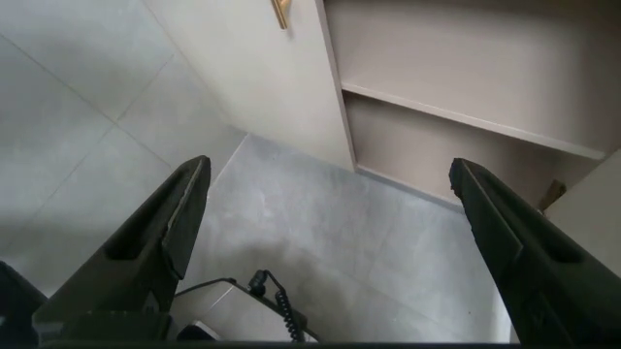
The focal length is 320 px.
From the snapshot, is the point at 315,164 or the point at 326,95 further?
the point at 315,164

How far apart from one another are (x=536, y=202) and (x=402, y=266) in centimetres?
32.3

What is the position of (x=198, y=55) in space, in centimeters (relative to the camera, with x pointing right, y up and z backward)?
(-23.8, 25.4, -68.8)

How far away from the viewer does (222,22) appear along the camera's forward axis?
0.531 meters

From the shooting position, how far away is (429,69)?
0.542 meters

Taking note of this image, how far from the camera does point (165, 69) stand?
0.750 meters

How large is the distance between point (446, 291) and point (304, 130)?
1.649 feet

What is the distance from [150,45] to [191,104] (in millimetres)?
186

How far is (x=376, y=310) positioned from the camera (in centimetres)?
76.0

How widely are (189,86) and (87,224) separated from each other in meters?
0.412

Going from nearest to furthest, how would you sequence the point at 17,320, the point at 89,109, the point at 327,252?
the point at 17,320 → the point at 89,109 → the point at 327,252

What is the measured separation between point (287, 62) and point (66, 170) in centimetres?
51.4

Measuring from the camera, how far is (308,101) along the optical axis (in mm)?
625

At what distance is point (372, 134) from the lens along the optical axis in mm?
833

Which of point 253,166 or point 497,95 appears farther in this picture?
point 253,166

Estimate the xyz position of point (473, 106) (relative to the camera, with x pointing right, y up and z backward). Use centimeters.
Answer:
(25.4, 10.3, -48.9)

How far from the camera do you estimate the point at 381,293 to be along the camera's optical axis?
77.4cm

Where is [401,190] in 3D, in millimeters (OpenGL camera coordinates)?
(256, -48, -883)

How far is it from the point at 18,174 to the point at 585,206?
92.1cm

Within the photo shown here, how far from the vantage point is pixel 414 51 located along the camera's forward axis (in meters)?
0.567

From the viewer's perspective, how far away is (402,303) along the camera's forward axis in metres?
0.753

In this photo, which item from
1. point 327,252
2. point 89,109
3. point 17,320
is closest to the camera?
point 17,320

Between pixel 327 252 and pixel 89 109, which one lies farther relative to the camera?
pixel 327 252
